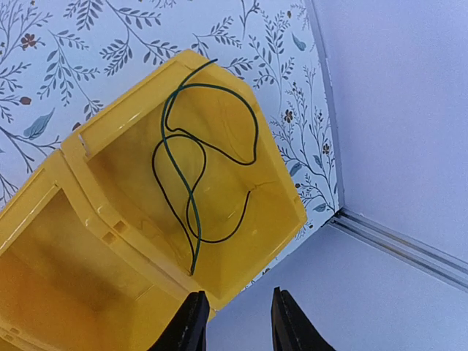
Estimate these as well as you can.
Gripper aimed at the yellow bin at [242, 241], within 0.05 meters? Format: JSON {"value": false}
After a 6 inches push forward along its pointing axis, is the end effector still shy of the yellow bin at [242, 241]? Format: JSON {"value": false}
